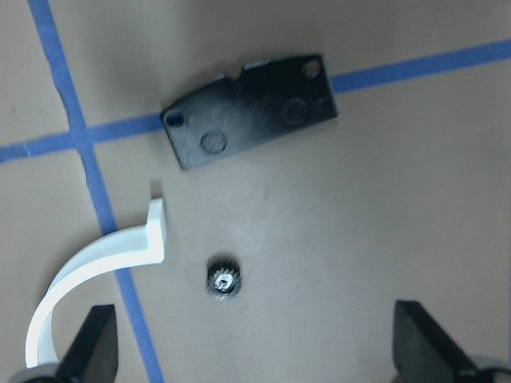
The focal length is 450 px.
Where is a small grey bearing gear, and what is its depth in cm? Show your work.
Position in the image: (224, 272)
Opposite edges: (224, 261), (224, 299)
Apparent size = 299 − 261 = 38 px
Physical size ≈ 2.4 cm
Distance = focal length × physical size / apparent size = 450 × 2.4 / 38 = 28.4 cm
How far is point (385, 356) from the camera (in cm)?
30.5
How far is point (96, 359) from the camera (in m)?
0.12
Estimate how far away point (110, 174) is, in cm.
25.9
